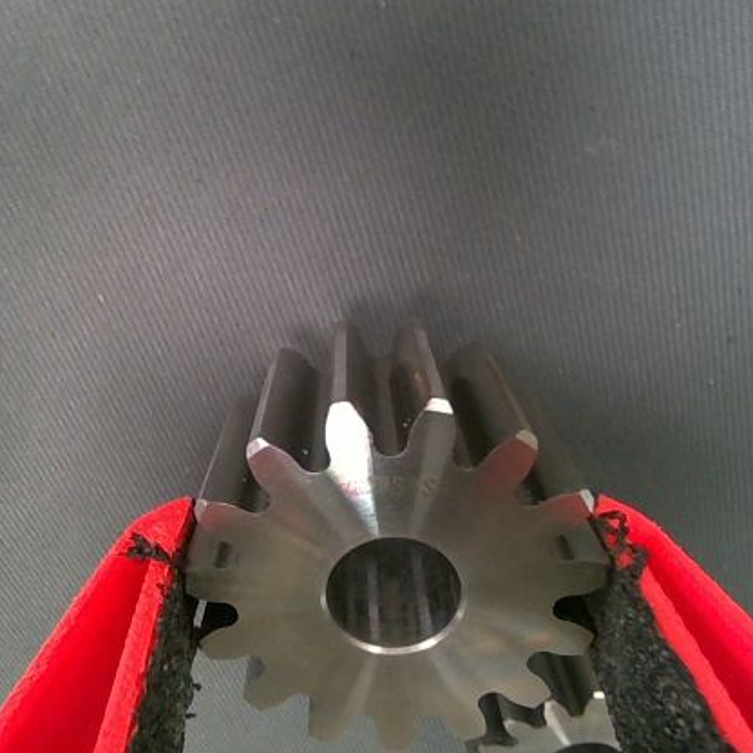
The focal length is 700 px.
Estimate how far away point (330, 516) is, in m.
0.075
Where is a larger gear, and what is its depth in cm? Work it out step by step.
Position in the image: (395, 581)
Endpoints: (196, 510), (601, 563)
Span in pixels = sqrt((601 - 196)^2 + (563 - 510)^2) = 408 px
Real span: about 4.5 cm
Distance from the camera = focal length * real span / span in pixels = 700 * 4.5 / 408 = 7.7 cm
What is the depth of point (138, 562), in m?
0.075
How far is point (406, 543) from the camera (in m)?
0.086
